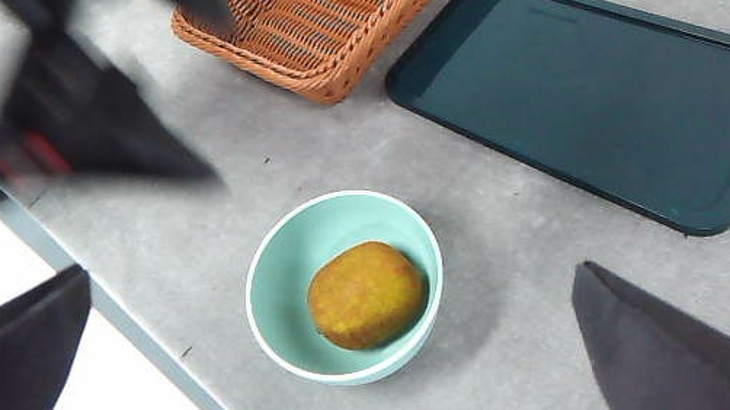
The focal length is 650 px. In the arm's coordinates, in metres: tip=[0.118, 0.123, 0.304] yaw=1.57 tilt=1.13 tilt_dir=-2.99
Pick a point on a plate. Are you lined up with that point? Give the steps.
Plate: at (598, 98)
Where the gripper would land if it went straight down: below the picture
Offset right in the picture ≈ 0.116 m
Offset up in the picture ≈ 0.276 m
Picture right, in the arm's axes = (cos(yaw), sin(yaw)) = (cos(1.57), sin(1.57)) = (0.001, 1.000)
Picture up, in the arm's axes = (-sin(yaw), cos(yaw)) = (-1.000, 0.001)
Move = offset right · picture right + offset up · picture up = 0.116 · (0.001, 1.000) + 0.276 · (-1.000, 0.001) = (-0.276, 0.116) m
Target = tip + move = (0.118, 0.123) + (-0.276, 0.116) = (-0.158, 0.239) m
Length of the move = √((-0.276)² + 0.116²) = 0.299 m
Lined up (within 0.02 m)? 0.299 ≥ 0.02, so no
